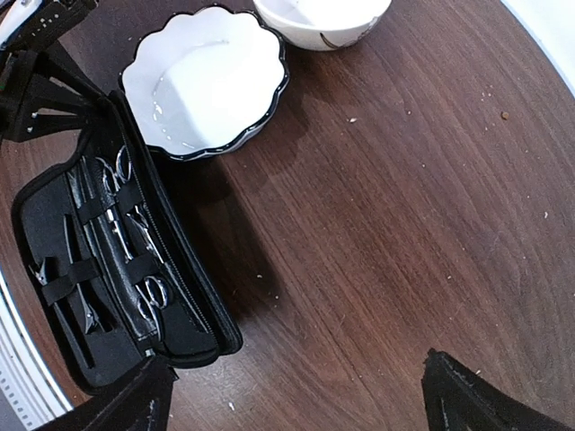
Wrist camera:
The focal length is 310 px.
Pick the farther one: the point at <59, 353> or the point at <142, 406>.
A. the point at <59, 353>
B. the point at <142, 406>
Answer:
A.
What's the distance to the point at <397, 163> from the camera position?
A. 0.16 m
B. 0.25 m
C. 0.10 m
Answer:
B.
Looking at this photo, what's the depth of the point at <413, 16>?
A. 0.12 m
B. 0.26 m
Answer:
B.
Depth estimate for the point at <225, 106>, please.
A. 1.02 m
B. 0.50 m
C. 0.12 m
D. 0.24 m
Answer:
D.
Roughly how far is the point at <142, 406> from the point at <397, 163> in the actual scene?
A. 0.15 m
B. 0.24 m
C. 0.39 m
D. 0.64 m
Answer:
B.
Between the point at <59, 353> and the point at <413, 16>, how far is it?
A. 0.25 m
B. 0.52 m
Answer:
B.
